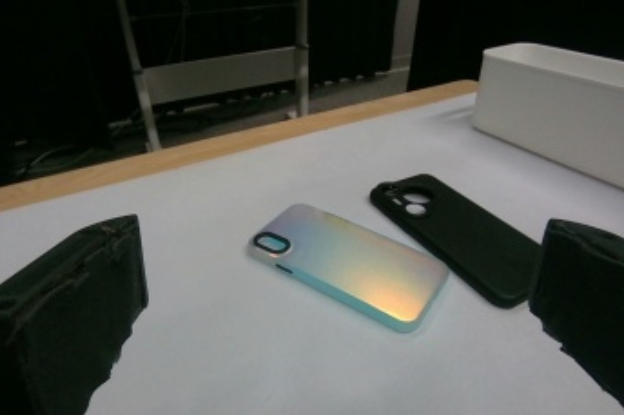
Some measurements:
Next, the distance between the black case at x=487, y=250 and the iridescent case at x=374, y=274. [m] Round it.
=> Approx. 0.09 m.
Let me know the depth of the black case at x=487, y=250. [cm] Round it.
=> Approx. 31 cm.
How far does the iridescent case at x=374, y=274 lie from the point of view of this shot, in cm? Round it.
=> Approx. 29 cm.
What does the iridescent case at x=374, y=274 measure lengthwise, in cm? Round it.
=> Approx. 14 cm.
